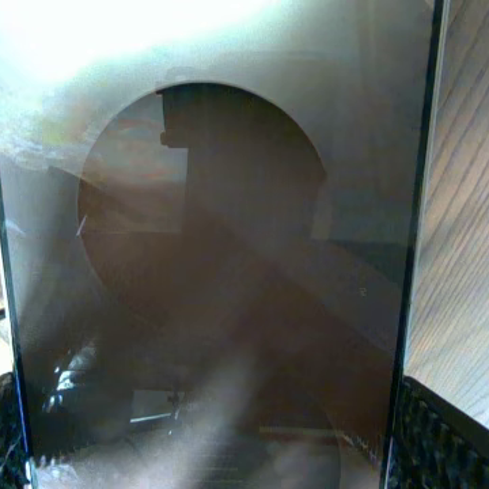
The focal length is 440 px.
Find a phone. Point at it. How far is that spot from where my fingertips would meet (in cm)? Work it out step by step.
Where the fingertips would meet: at (215, 401), depth: about 9.5 cm
Phone: at (208, 127), depth: about 7.3 cm
Forward = object depth - fingertip depth = 7.3 - 9.5 = -2.2 cm
Right of the fingertips: about -0.1 cm
Down from the fingertips: about -5.3 cm
Total distance = sqrt(forward^2 + right^2 + down^2) = sqrt((-2.2)^2 + (-0.1)^2 + (-5.3)^2) = 5.7 cm
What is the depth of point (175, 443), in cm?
9.0
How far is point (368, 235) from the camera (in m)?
0.079
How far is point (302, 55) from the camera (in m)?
0.070
